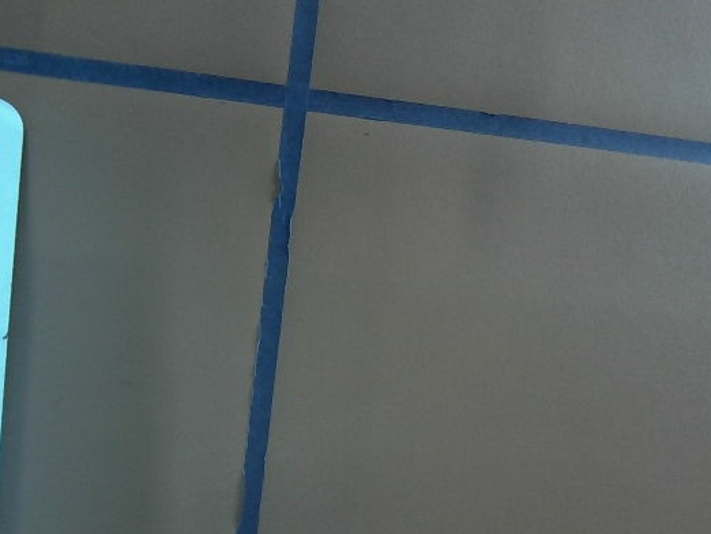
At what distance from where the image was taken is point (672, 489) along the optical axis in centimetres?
33.1

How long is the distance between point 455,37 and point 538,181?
78mm

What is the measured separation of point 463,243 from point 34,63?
0.679 feet

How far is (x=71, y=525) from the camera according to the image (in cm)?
29.9

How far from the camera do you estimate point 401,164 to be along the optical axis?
0.291 meters

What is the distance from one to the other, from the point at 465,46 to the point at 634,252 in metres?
0.130

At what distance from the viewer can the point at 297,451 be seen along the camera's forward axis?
1.004 ft

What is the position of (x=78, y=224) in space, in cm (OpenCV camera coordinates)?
(-12.3, -1.9, 27.9)

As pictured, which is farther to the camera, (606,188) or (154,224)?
(606,188)

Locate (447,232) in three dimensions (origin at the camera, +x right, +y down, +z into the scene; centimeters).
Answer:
(4.4, -1.7, 29.8)

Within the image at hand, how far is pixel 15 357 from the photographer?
0.935 ft

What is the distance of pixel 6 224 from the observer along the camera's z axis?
261 millimetres

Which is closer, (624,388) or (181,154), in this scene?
(181,154)

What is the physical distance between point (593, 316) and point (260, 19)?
0.211 meters

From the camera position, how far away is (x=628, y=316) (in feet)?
1.032

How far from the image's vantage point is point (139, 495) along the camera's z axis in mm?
300

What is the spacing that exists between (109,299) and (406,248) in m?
0.138

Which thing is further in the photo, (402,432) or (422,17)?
(402,432)

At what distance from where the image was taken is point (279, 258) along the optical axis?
0.291 meters

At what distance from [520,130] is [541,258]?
62 millimetres

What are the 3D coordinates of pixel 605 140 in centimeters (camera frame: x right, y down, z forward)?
(11.9, -6.0, 30.0)
